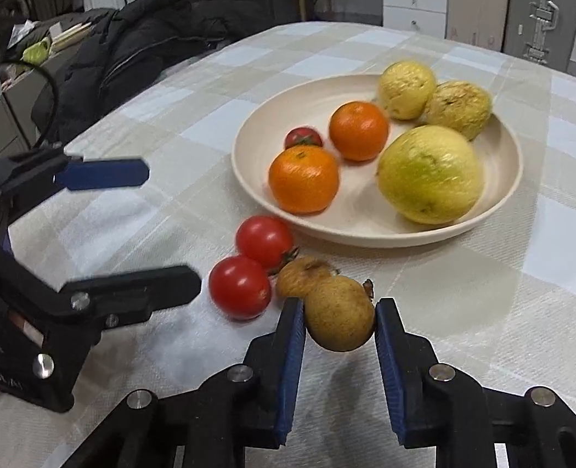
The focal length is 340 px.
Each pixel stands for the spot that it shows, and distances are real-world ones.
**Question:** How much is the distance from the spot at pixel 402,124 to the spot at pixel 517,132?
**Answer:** approximately 11.5 centimeters

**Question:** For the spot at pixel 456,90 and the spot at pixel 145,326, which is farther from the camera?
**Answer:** the spot at pixel 456,90

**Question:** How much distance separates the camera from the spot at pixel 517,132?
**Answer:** approximately 25.0 centimeters

